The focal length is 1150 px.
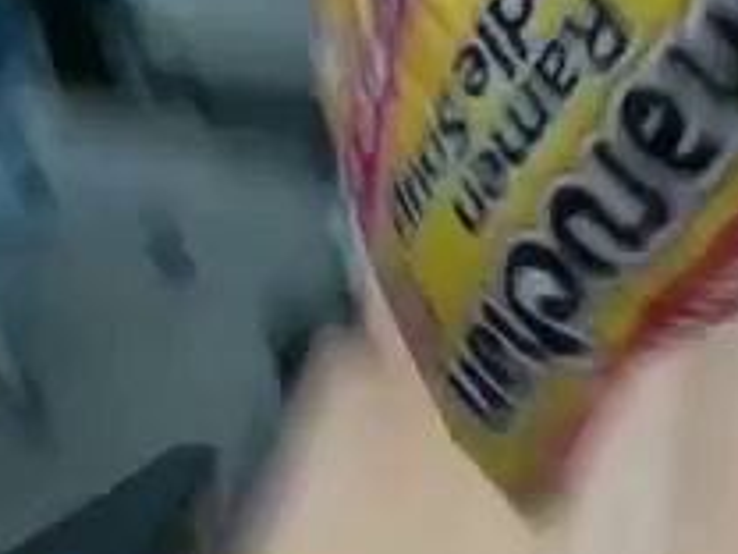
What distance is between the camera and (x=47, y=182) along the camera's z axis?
6.884 feet

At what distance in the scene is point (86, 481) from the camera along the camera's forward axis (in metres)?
1.638

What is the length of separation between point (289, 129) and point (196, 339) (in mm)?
1067

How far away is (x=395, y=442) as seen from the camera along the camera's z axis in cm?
60.2

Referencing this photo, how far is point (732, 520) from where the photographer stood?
0.559m

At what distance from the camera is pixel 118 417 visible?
171.8 cm

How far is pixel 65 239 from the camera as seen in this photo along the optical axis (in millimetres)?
1989

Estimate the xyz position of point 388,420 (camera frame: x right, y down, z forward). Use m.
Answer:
(0.011, 0.076, 0.612)

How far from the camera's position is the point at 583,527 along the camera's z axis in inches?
22.04

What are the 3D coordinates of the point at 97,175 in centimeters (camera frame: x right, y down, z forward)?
(-48.9, -18.3, 210.9)

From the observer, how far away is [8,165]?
206.4 centimetres

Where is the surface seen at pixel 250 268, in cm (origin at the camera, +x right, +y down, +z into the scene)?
(-19.5, -1.4, 192.7)

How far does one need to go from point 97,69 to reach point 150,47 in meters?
0.042

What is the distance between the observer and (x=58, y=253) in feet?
6.458

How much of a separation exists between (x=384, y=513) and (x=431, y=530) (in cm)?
2.5
